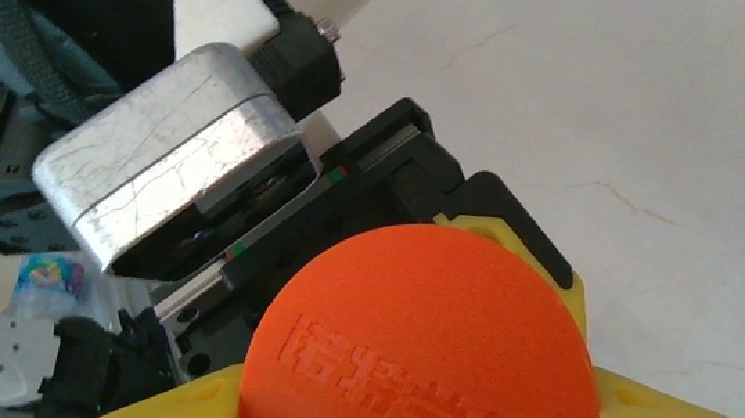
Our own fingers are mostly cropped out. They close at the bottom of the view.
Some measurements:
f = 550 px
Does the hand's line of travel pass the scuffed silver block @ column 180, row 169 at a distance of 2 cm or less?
Nope.

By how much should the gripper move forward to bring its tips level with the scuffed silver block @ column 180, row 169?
1.4 cm.

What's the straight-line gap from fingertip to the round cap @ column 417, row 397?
2.4 cm.

